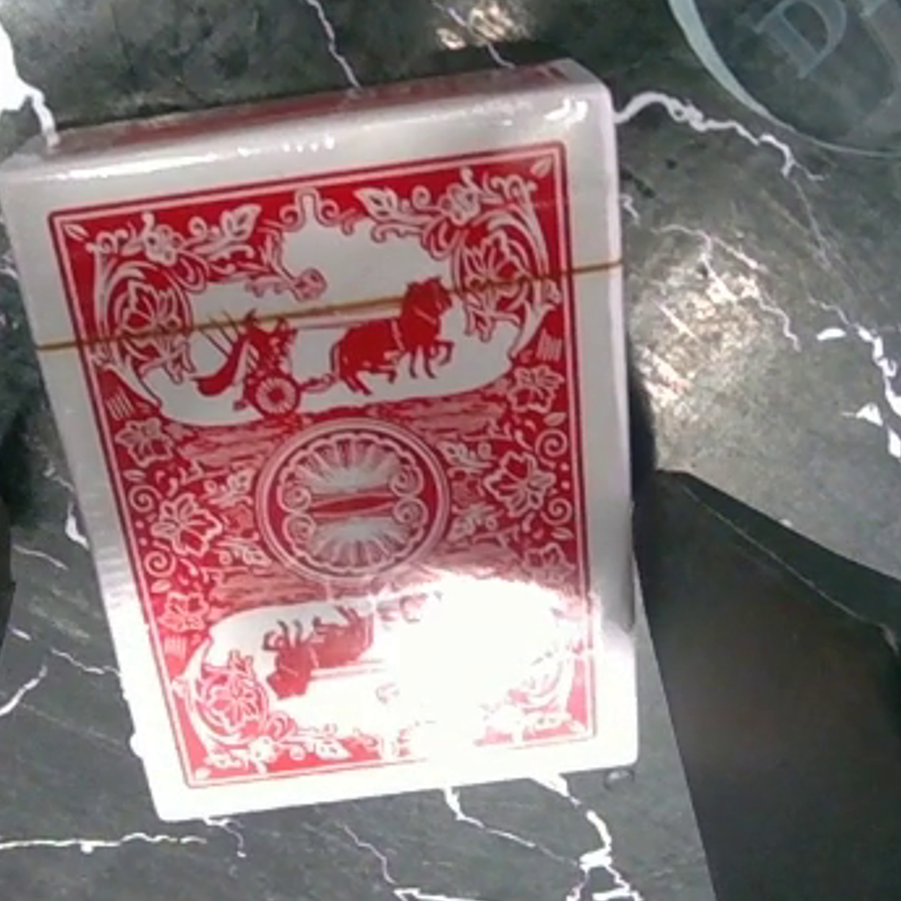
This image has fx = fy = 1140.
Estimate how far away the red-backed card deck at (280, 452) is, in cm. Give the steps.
Actual size ~ 6.4 cm
Edges: (74, 478), (623, 410)
Size in the image = sqrt((623 - 74)**2 + (478 - 410)**2) = 553 px
Depth = focal length * actual size / size in the image = 1140 * 6.4 / 553 = 13.2 cm
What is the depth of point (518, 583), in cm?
13.9
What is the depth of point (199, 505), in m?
0.134
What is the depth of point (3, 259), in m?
0.140
